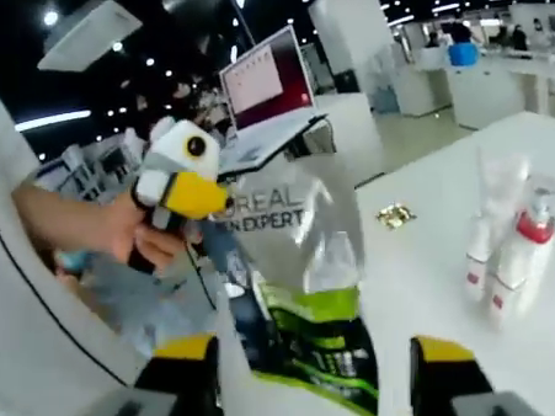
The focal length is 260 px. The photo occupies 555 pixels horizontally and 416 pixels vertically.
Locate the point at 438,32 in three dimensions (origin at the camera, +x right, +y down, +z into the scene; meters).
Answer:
(2.972, -3.569, 3.452)

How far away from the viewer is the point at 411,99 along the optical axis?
10.743ft

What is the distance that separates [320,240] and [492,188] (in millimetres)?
196

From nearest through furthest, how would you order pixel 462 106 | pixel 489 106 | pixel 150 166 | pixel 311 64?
pixel 150 166 < pixel 489 106 < pixel 462 106 < pixel 311 64

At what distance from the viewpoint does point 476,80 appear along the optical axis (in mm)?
1864

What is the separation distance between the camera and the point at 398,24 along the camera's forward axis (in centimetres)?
390.3

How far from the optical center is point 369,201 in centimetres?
53.3

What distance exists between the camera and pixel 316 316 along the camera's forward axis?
11.8 cm

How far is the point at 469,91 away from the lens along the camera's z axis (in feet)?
6.756

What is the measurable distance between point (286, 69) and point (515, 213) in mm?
613

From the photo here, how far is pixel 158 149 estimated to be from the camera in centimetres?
22.6

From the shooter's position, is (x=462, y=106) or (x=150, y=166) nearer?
(x=150, y=166)

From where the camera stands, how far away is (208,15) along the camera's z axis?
3.177m

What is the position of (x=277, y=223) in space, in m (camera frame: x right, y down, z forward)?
(0.000, 0.007, 0.124)

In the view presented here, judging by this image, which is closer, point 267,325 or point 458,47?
point 267,325

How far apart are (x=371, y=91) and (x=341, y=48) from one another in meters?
1.018

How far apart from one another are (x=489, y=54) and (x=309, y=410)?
17.648 ft

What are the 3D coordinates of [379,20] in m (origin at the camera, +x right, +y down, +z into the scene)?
(1.741, -3.579, 3.610)

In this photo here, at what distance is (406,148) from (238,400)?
290.7 centimetres

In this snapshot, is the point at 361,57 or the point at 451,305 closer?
the point at 451,305

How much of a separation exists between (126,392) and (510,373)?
12.23 inches

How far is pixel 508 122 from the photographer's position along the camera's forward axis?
0.562 metres

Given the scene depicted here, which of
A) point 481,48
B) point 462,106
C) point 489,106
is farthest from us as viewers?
point 481,48
